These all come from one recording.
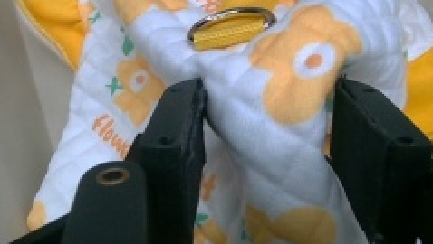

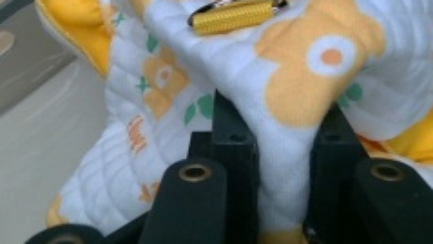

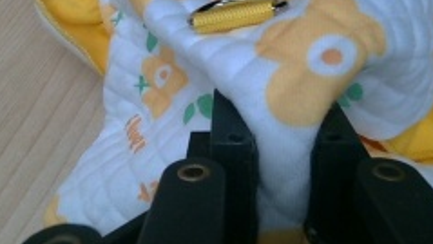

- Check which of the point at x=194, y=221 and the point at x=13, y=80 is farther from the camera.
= point at x=13, y=80
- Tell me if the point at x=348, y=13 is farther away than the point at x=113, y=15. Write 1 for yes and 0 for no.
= 0
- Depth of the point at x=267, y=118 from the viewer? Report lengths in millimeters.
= 81
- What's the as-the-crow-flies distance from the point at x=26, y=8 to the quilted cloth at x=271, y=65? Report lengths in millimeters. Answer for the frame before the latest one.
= 271
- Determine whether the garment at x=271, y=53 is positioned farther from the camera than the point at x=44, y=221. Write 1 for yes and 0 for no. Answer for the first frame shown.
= 0
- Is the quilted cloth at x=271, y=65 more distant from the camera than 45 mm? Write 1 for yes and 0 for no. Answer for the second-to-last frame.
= 1
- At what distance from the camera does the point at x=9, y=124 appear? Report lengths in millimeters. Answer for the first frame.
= 163
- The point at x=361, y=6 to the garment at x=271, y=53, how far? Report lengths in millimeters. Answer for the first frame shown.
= 31
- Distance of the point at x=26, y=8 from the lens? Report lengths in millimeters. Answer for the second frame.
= 292
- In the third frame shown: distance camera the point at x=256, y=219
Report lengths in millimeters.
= 86
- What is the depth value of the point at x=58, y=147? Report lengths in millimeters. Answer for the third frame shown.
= 193
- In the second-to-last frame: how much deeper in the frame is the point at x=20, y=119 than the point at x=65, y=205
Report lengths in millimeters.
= 225
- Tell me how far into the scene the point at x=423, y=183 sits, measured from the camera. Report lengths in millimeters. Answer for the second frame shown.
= 67
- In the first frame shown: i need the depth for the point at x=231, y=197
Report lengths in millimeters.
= 119
